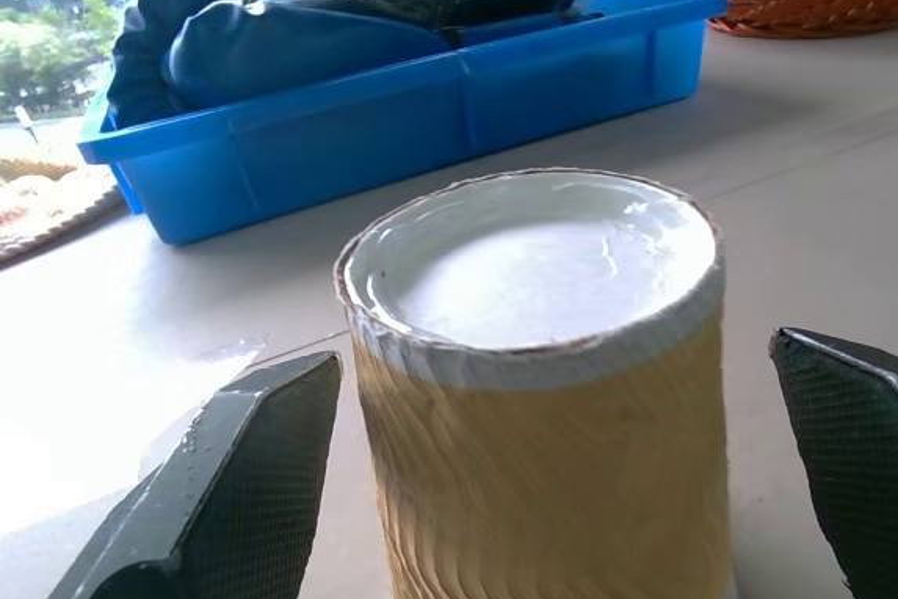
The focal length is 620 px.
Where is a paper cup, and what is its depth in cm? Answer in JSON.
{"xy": [535, 311], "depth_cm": 7.8}
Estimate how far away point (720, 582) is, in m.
0.102
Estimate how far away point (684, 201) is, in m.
0.100
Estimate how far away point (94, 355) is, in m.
0.237
